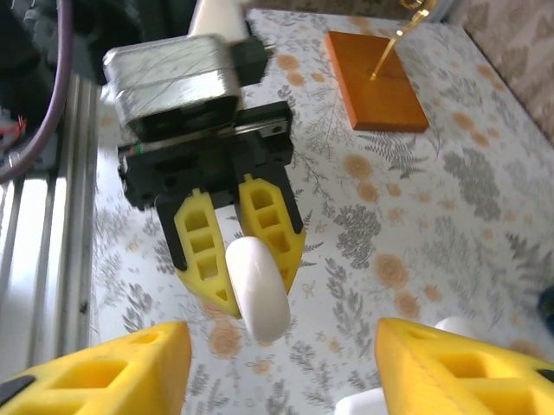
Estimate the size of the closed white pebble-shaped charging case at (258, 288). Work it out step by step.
Physical size: about 4.8 cm
Opposite edges: (241, 237), (276, 339)
Size in the image = sqrt((276 - 241)^2 + (339 - 237)^2) = 108 px
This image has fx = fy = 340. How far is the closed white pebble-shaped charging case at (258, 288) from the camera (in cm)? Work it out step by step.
Depth = focal length * physical size / size in the image = 340 * 4.8 / 108 = 15.1 cm
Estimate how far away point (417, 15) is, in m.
0.461
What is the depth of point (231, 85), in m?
0.116
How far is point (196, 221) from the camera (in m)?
0.166
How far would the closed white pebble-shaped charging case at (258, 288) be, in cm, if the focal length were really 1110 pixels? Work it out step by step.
Depth = focal length * physical size / size in the image = 1110 * 4.8 / 108 = 49.3 cm
